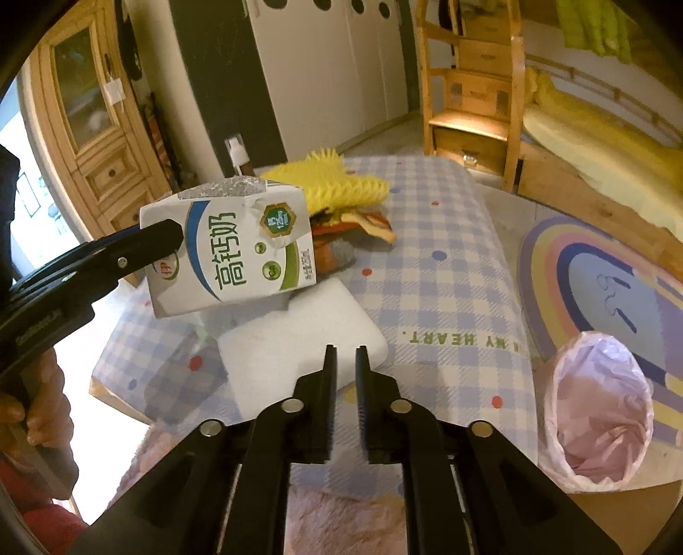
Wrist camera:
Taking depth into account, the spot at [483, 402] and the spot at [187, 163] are 1556 millimeters apart.
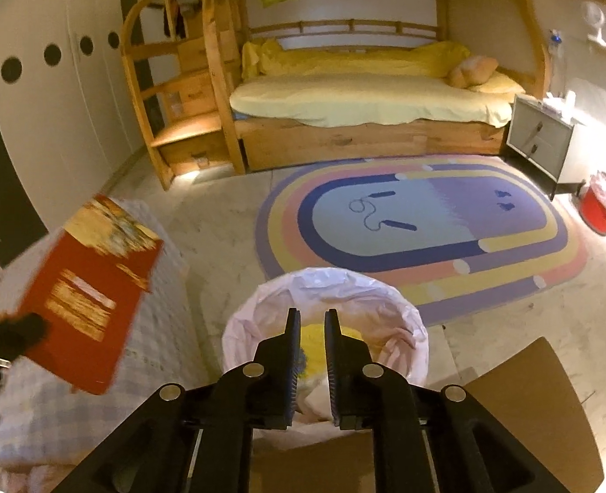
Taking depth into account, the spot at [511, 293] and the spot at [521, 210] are 516 millimeters apart.
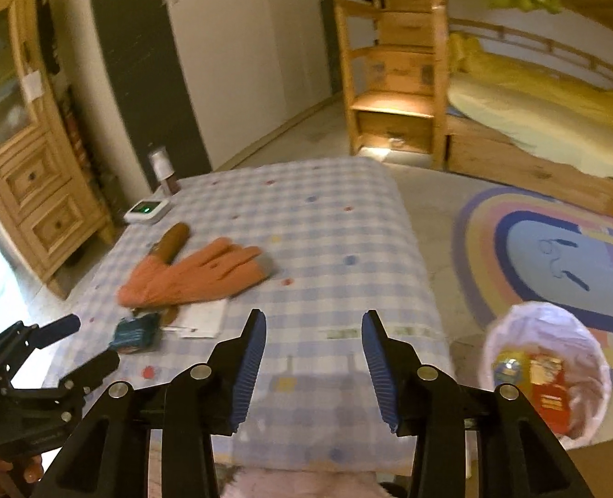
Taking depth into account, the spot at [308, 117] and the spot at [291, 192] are 1913 millimeters apart.
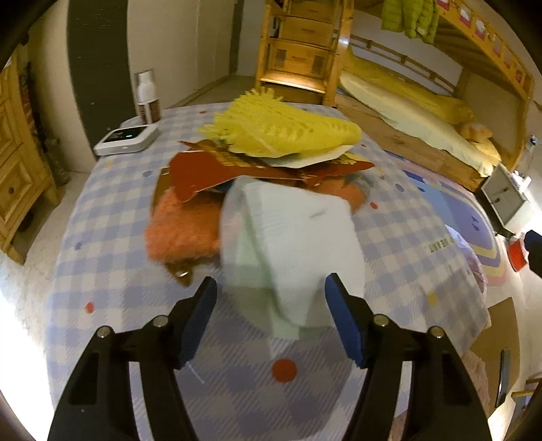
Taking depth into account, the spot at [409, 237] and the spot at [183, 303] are 203 millimeters apart.
